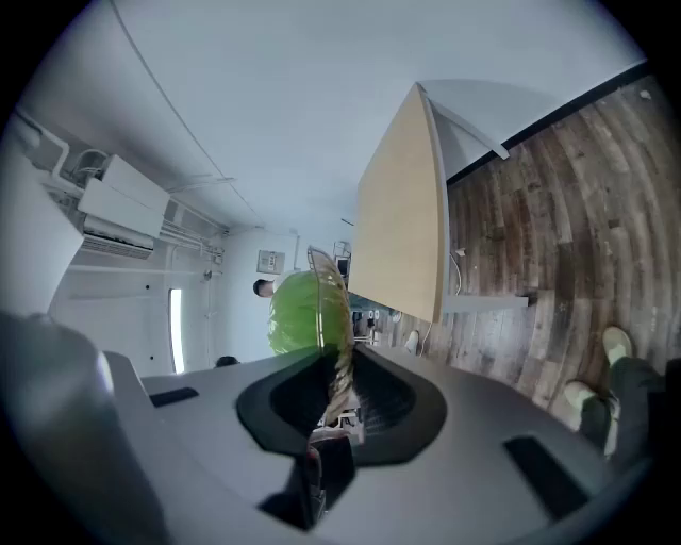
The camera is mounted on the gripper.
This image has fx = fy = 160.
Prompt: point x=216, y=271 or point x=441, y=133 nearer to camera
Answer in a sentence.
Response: In this photo, of point x=216, y=271 and point x=441, y=133, the one closer to the camera is point x=441, y=133.

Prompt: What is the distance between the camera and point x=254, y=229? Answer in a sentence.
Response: Point x=254, y=229 lies at roughly 3.01m from the camera.

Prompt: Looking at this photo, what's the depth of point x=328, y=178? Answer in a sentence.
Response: Point x=328, y=178 appears at a camera distance of 1.35m.

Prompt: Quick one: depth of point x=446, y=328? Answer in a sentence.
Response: The distance between the lens and point x=446, y=328 is 1.10m.

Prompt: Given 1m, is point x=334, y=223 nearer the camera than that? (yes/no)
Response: no

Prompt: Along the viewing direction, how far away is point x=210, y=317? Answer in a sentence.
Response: The z-distance from the camera to point x=210, y=317 is 2.45m.

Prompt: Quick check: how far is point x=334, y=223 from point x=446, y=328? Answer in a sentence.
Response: A straight line from point x=334, y=223 to point x=446, y=328 would be 2.08m long.

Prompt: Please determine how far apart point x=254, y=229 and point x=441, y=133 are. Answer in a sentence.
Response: The actual distance between point x=254, y=229 and point x=441, y=133 is close to 3.34m.

